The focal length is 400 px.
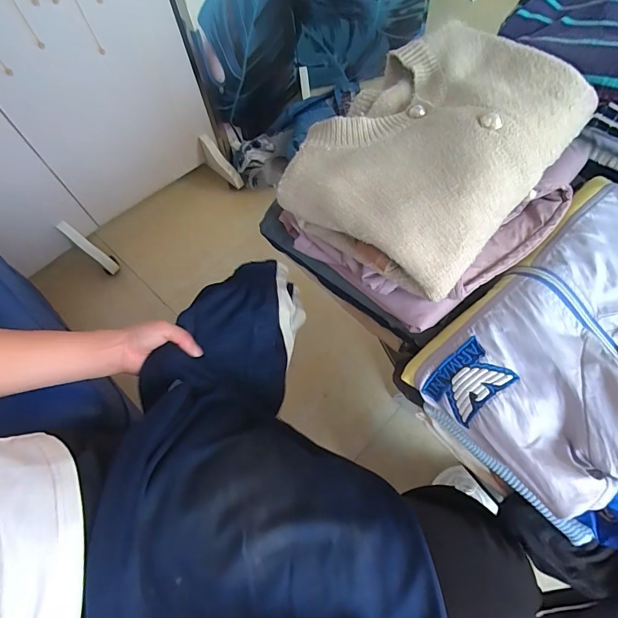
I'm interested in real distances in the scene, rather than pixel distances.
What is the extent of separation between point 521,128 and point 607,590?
0.39m

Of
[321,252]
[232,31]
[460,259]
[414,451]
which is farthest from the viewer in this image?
[232,31]

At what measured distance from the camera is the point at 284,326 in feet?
1.67

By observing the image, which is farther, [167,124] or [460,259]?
[167,124]

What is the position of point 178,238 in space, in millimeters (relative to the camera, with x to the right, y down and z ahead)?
(-379, -205, 1158)

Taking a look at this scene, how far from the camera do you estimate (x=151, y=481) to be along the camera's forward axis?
1.132 feet

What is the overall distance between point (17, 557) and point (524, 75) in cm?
57.7

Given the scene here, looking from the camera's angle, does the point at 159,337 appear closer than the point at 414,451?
Yes

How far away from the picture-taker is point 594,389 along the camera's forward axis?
0.968 feet

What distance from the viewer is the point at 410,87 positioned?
1.274 feet

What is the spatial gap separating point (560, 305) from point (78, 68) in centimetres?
99.9

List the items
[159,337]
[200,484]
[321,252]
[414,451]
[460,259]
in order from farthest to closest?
[414,451] > [159,337] > [321,252] > [200,484] > [460,259]

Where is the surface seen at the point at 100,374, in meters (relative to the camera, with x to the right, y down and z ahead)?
(-0.247, 0.078, 0.479)

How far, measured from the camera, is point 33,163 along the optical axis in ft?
2.87

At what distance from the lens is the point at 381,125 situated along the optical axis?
1.172 ft

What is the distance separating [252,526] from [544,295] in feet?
1.02

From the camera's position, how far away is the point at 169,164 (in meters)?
1.12

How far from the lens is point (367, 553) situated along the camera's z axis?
306 millimetres

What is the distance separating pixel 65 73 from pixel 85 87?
0.151ft

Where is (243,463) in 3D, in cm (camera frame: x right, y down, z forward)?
(-6.1, 14.5, 37.6)

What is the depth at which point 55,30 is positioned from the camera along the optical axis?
2.505 feet

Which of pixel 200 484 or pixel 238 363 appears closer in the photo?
pixel 200 484

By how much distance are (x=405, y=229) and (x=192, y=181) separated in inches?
39.41
